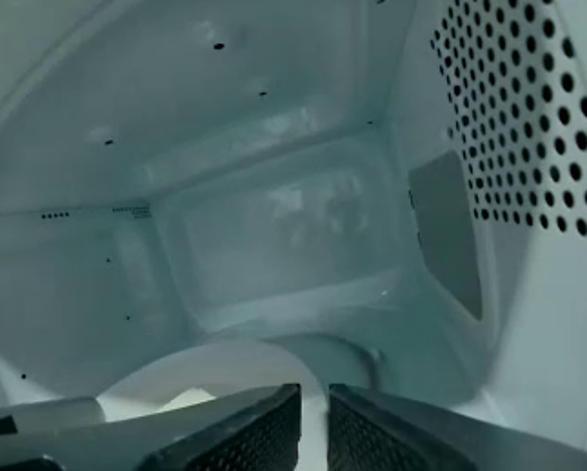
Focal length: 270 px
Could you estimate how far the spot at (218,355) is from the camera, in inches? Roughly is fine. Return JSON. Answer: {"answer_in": 6}
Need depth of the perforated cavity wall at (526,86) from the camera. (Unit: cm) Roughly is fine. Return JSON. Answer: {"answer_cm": 4}
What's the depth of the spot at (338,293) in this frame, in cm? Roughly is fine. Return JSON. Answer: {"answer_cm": 29}
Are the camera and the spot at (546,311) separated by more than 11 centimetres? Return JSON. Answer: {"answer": false}
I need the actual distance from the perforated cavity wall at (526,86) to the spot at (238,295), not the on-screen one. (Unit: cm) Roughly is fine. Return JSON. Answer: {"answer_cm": 32}
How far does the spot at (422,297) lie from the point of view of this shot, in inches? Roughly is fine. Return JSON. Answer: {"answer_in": 9}
